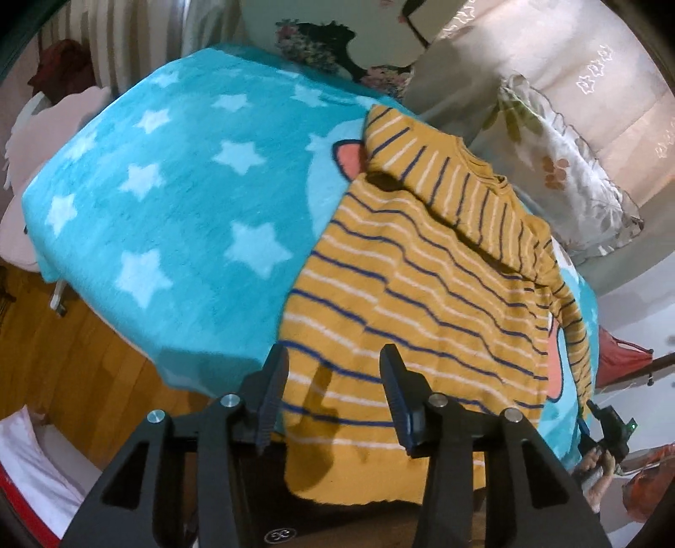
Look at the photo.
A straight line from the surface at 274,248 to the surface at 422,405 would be 175 millimeters long.
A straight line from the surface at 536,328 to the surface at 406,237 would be 254 millimeters long.
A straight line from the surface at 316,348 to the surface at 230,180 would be 175 millimeters long.
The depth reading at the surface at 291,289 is 202 millimeters.
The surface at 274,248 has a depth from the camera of 214 millimeters.
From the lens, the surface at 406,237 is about 240 millimeters away.
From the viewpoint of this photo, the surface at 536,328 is 289 millimeters away.
